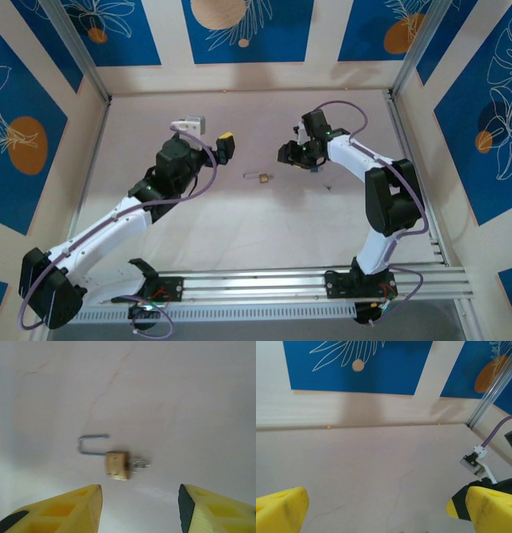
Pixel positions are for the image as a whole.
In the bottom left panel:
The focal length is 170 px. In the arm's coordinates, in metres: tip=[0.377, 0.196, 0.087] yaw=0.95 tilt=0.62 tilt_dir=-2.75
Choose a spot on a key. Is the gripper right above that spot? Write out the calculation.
Key: pixel (141, 464)
Going straight down, the gripper lands at: (182, 458)
Offset right in the image ≈ -0.041 m
Offset up in the image ≈ -0.012 m
Image right, in the arm's axes = (cos(yaw), sin(yaw)) = (cos(0.95), sin(0.95)) = (0.582, 0.813)
Image up, in the arm's axes = (-sin(yaw), cos(yaw)) = (-0.813, 0.582)
Move = offset right * image right + offset up * image up = -0.041 * (0.582, 0.813) + (-0.012) * (-0.813, 0.582) = (-0.014, -0.040) m
Target = tip + move = (0.377, 0.196) + (-0.014, -0.040) = (0.363, 0.156) m
Distance to move = sqrt((-0.014)^2 + (-0.040)^2) = 0.042 m
Lined up (within 0.02 m)? 0.042 >= 0.02, so no
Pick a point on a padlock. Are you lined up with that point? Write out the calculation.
Padlock: pixel (117, 465)
Going straight down, the gripper lands at: (182, 458)
Offset right in the image ≈ -0.065 m
Offset up in the image ≈ -0.014 m
Image right, in the arm's axes = (cos(yaw), sin(yaw)) = (cos(0.95), sin(0.95)) = (0.582, 0.813)
Image up, in the arm's axes = (-sin(yaw), cos(yaw)) = (-0.813, 0.582)
Move = offset right * image right + offset up * image up = -0.065 * (0.582, 0.813) + (-0.014) * (-0.813, 0.582) = (-0.026, -0.061) m
Target = tip + move = (0.377, 0.196) + (-0.026, -0.061) = (0.351, 0.135) m
Distance to move = sqrt((-0.026)^2 + (-0.061)^2) = 0.066 m
Lined up (within 0.02 m)? 0.066 >= 0.02, so no
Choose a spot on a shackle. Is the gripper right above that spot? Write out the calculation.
Shackle: pixel (92, 444)
Going straight down, the gripper lands at: (182, 458)
Offset right in the image ≈ -0.114 m
Offset up in the image ≈ 0.000 m
Image right, in the arm's axes = (cos(yaw), sin(yaw)) = (cos(0.95), sin(0.95)) = (0.582, 0.813)
Image up, in the arm's axes = (-sin(yaw), cos(yaw)) = (-0.813, 0.582)
Move = offset right * image right + offset up * image up = -0.114 * (0.582, 0.813) + 0.000 * (-0.813, 0.582) = (-0.066, -0.093) m
Target = tip + move = (0.377, 0.196) + (-0.066, -0.093) = (0.311, 0.103) m
Distance to move = sqrt((-0.066)^2 + (-0.093)^2) = 0.114 m
Lined up (within 0.02 m)? 0.114 >= 0.02, so no
